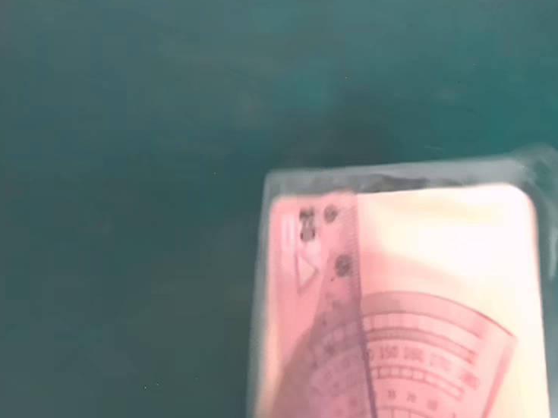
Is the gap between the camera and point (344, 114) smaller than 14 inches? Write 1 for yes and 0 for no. 1
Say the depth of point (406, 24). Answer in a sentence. The depth is 5.9 inches.
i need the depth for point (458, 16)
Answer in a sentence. It's roughly 5.8 inches from the lens.
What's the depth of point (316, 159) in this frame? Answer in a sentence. That's 5.9 inches.
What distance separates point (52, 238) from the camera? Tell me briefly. Close to 6.2 inches.
